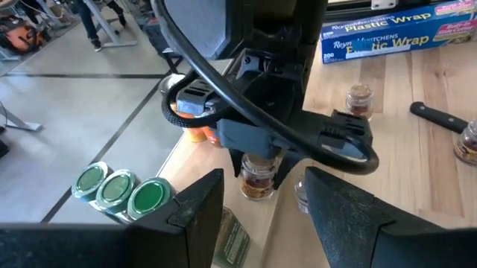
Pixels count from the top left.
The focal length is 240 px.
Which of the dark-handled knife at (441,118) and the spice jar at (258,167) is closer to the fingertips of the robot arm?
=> spice jar
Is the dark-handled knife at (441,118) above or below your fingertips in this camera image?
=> above
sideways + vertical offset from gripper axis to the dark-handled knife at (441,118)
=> 0.282 m right, 0.040 m down
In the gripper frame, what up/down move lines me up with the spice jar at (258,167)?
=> 0.058 m down
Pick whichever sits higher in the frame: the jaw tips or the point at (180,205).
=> the jaw tips
